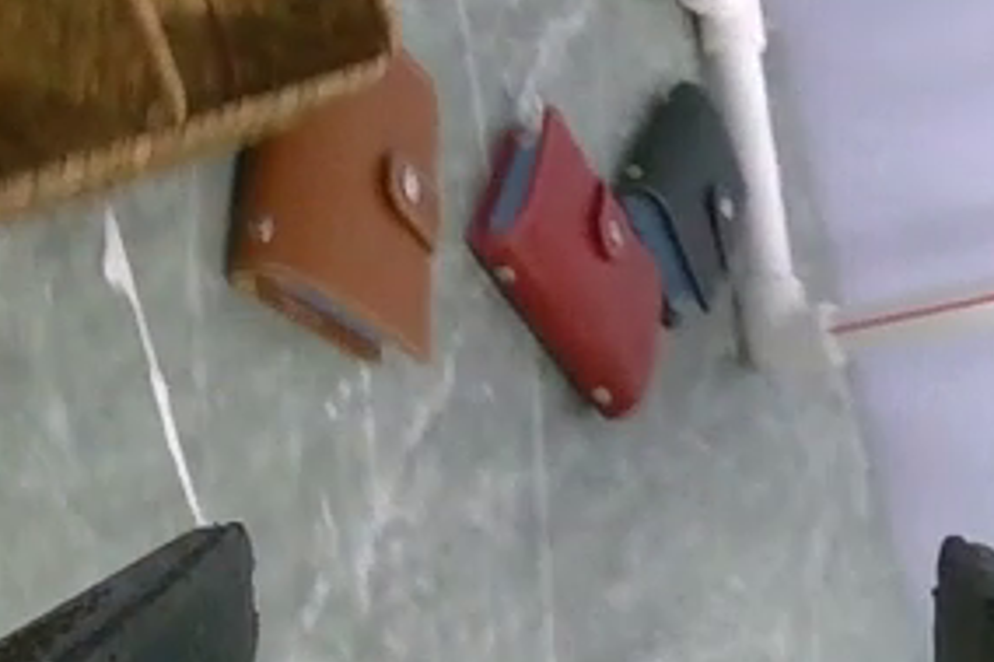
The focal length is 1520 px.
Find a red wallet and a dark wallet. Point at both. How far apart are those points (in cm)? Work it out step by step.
Red wallet: at (565, 260), depth ≈ 57.7 cm
Dark wallet: at (680, 183), depth ≈ 69.5 cm
Offset across the image ≈ 6.4 cm
Depth offset = 69.5 - 57.7 = 11.8 cm
Distance = sqrt(offset across the image^2 + depth offset^2) = sqrt(6.4^2 + 11.8^2) = 13.4 cm
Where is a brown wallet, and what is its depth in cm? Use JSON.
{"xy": [341, 180], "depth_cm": 46.0}
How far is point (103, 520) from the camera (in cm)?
37.7
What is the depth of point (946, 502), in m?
1.00
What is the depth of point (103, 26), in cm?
33.5
